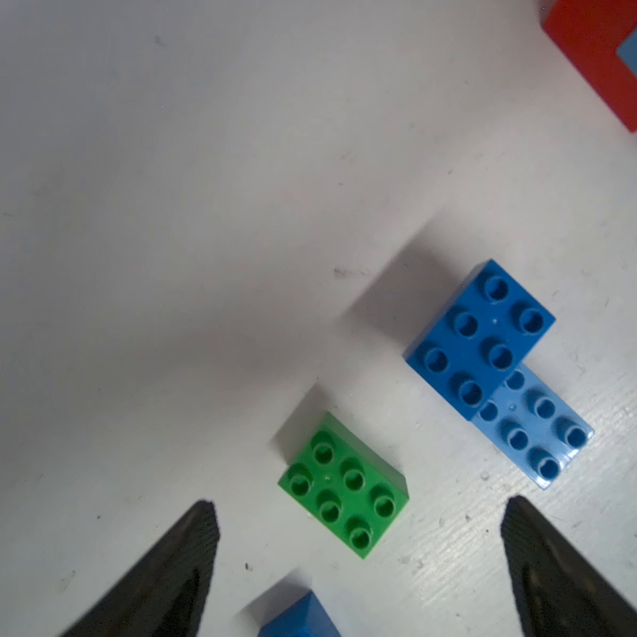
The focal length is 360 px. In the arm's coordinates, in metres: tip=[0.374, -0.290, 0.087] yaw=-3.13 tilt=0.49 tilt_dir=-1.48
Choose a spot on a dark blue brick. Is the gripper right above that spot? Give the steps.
Dark blue brick: pixel (480, 336)
Where the gripper would land: (362, 427)
Error right in the picture ≈ 0.044 m
Error up in the picture ≈ 0.042 m
Picture right, in the arm's axes = (cos(yaw), sin(yaw)) = (cos(-3.13), sin(-3.13)) = (-1.000, -0.012)
Picture up, in the arm's axes = (-sin(yaw), cos(yaw)) = (0.012, -1.000)
Move = error right × picture right + error up × picture up = 0.044 × (-1.000, -0.012) + 0.042 × (0.012, -1.000) = (-0.043, -0.043) m
Target = tip + move = (0.374, -0.290) + (-0.043, -0.043) = (0.331, -0.333) m
Length of the move = √((-0.043)² + (-0.043)²) = 0.061 m
Lined up (within 0.02 m)? 0.061 ≥ 0.02, so no
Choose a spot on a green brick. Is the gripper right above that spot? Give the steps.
Green brick: pixel (343, 484)
Where the gripper would land: (362, 427)
Error right in the picture ≈ -0.007 m
Error up in the picture ≈ -0.016 m
Picture right, in the arm's axes = (cos(yaw), sin(yaw)) = (cos(-3.13), sin(-3.13)) = (-1.000, -0.012)
Picture up, in the arm's axes = (-sin(yaw), cos(yaw)) = (0.012, -1.000)
Move = error right × picture right + error up × picture up = -0.007 × (-1.000, -0.012) + (-0.016) × (0.012, -1.000) = (0.007, 0.016) m
Target = tip + move = (0.374, -0.290) + (0.007, 0.016) = (0.381, -0.274) m
Length of the move = √(0.007² + 0.016²) = 0.017 m
Lined up (within 0.02 m)? 0.017 < 0.02, so yes
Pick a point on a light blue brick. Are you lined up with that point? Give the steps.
Light blue brick: pixel (537, 430)
Where the gripper would land: (362, 427)
Error right in the picture ≈ 0.073 m
Error up in the picture ≈ 0.004 m
Picture right, in the arm's axes = (cos(yaw), sin(yaw)) = (cos(-3.13), sin(-3.13)) = (-1.000, -0.012)
Picture up, in the arm's axes = (-sin(yaw), cos(yaw)) = (0.012, -1.000)
Move = error right × picture right + error up × picture up = 0.073 × (-1.000, -0.012) + 0.004 × (0.012, -1.000) = (-0.073, -0.005) m
Target = tip + move = (0.374, -0.290) + (-0.073, -0.005) = (0.301, -0.295) m
Length of the move = √((-0.073)² + (-0.005)²) = 0.073 m
Lined up (within 0.02 m)? 0.073 ≥ 0.02, so no
